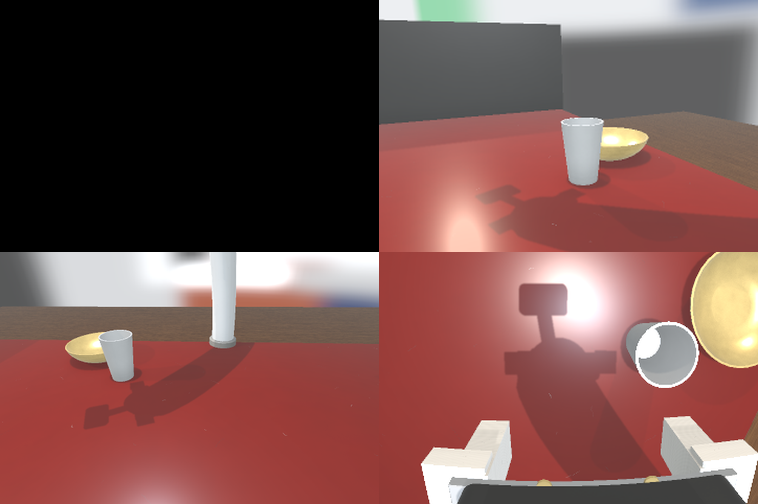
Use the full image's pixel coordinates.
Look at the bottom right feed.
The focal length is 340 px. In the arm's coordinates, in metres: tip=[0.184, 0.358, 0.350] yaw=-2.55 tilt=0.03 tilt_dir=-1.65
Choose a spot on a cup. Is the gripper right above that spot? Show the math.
Cup: at (663, 353)
Going straight down, the gripper lands at: (567, 341)
Gap right in the picture ≈ 0.134 m
Gap up in the picture ≈ -0.015 m
Picture right, in the arm's axes = (cos(yaw), sin(yaw)) = (cos(-2.55), sin(-2.55)) = (-0.830, -0.558)
Picture up, in the arm's axes = (-sin(yaw), cos(yaw)) = (0.558, -0.830)
Move = gap right × picture right + gap up × picture up = 0.134 × (-0.830, -0.558) + (-0.015) × (0.558, -0.830) = (-0.120, -0.062) m
Goal = tip + move = (0.184, 0.358) + (-0.120, -0.062) = (0.064, 0.296) m
Length of the move = √((-0.120)² + (-0.062)²) = 0.135 m
Lined up (within 0.02 m)? 0.135 ≥ 0.02, so no
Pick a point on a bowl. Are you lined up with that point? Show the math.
Bowl: at (741, 305)
Going straight down, the gripper lands at: (567, 341)
Gap right in the picture ≈ 0.272 m
Gap up in the picture ≈ 0.051 m
Picture right, in the arm's axes = (cos(yaw), sin(yaw)) = (cos(-2.55), sin(-2.55)) = (-0.830, -0.558)
Picture up, in the arm's axes = (-sin(yaw), cos(yaw)) = (0.558, -0.830)
Move = gap right × picture right + gap up × picture up = 0.272 × (-0.830, -0.558) + 0.051 × (0.558, -0.830) = (-0.197, -0.194) m
Goal = tip + move = (0.184, 0.358) + (-0.197, -0.194) = (-0.013, 0.164) m
Length of the move = √((-0.197)² + (-0.194)²) = 0.276 m
Lined up (within 0.02 m)? 0.276 ≥ 0.02, so no
